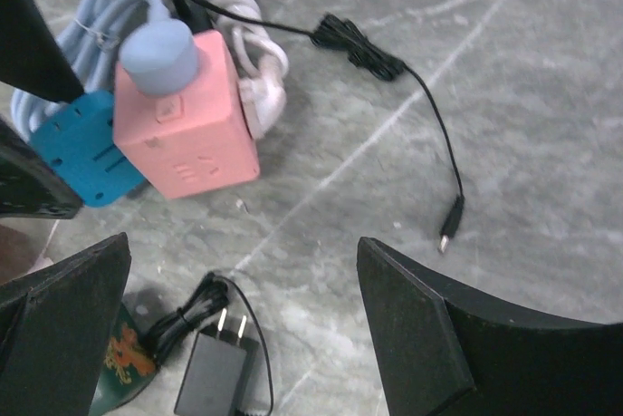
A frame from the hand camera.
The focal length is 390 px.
> Work out how far the gripper fingertips are from the pink cube socket near [180, 132]. In inches, please.
2.5 inches.
> How far to go forward till I'm level with the blue plug near [71, 141], in inches?
2.6 inches.
> How much do the fingers need to go left or right to get in line with the blue plug near [71, 141], in inches?
3.5 inches left.
